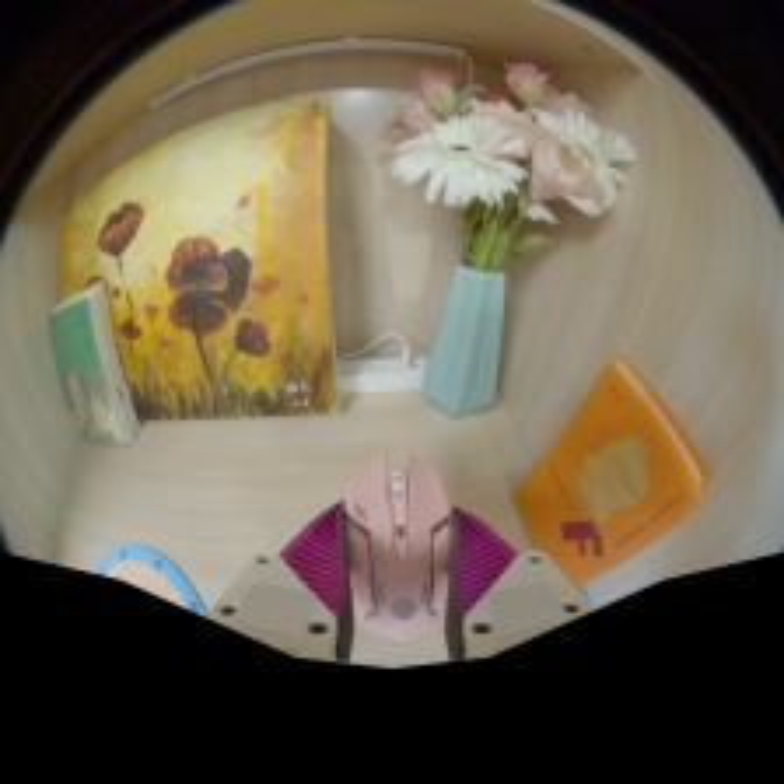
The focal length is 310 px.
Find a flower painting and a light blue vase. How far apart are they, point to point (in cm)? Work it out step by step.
Flower painting: pixel (208, 246), depth ≈ 26.3 cm
Light blue vase: pixel (460, 372), depth ≈ 33.1 cm
Difference in the image plane ≈ 31.0 cm
Depth difference = 33.1 − 26.3 = 6.8 cm
Total distance = √(difference in the image plane² + depth difference²) = √(31.0² + 6.8²) = 31.7 cm
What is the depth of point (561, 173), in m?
0.158
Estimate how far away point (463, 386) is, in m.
0.338
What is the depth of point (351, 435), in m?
0.375
